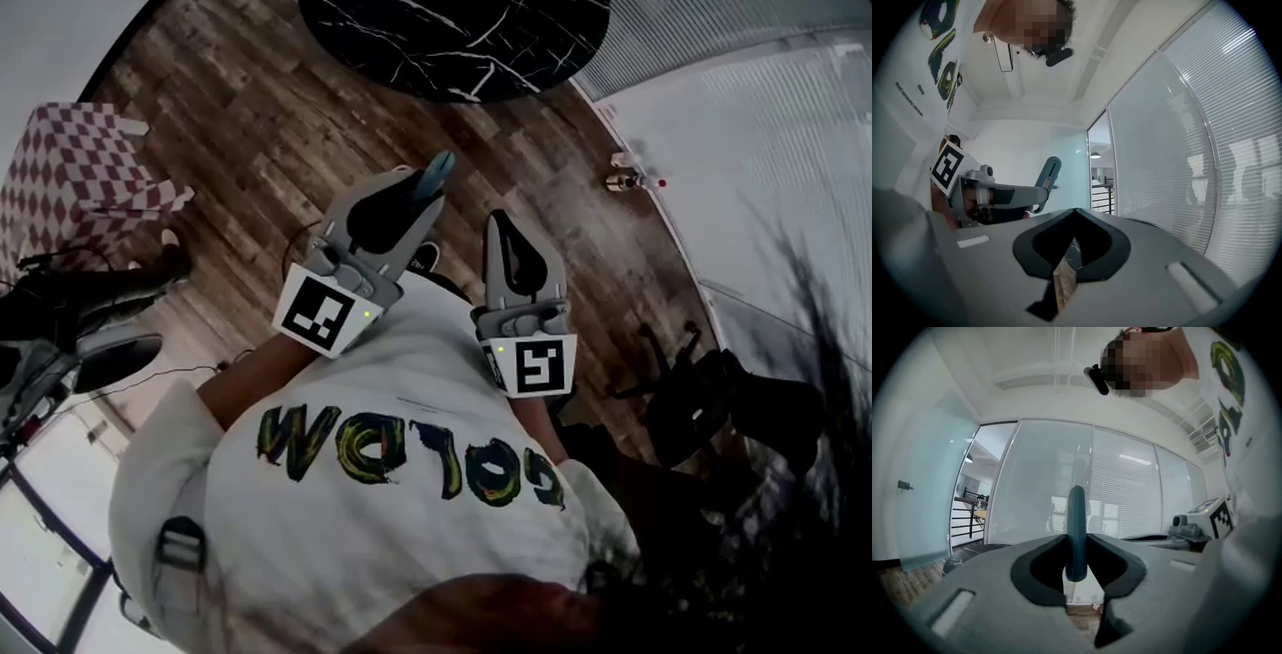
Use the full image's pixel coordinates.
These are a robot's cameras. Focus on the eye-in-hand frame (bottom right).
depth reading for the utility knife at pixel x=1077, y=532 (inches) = 3.8
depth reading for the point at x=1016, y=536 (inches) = 35.4
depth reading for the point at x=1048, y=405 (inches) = 50.5
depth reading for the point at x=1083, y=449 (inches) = 46.9
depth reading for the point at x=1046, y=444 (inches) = 45.5
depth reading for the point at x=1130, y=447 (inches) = 51.4
